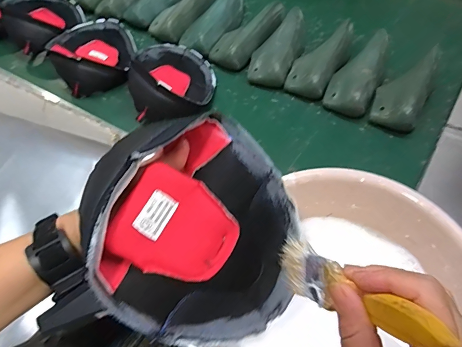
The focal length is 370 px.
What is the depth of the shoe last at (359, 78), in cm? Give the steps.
Edges: (381, 28), (339, 113)
True size ≈ 19.2 cm
Size in pixels = √((381 − 339)² + (113 − 28)²) = 95 px
Distance = focal length × true size / size in pixels = 370 × 19.2 / 95 = 74.8 cm
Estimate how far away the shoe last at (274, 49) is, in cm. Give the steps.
Edges: (299, 8), (255, 84)
True size ≈ 19.6 cm
Size in pixels = √((299 − 255)² + (84 − 8)²) = 88 px
Distance = focal length × true size / size in pixels = 370 × 19.6 / 88 = 82.4 cm
